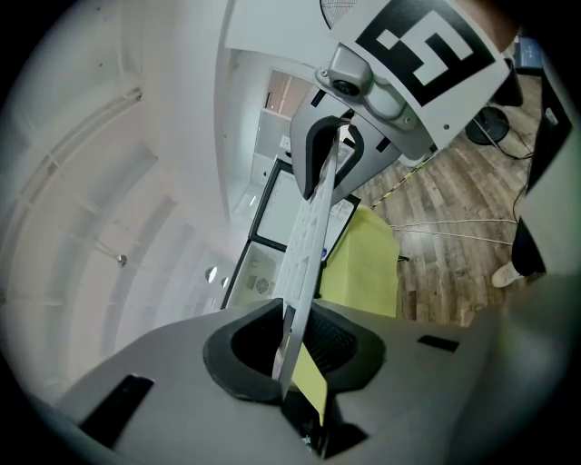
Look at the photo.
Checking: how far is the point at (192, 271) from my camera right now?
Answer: Around 3.808 meters.
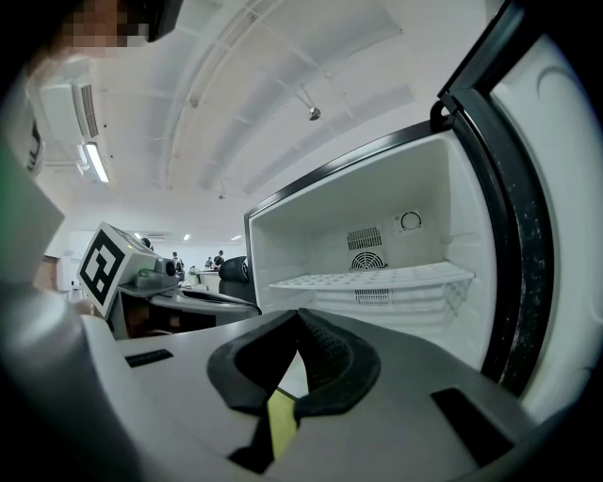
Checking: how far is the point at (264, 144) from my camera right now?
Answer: Around 2.889 meters.
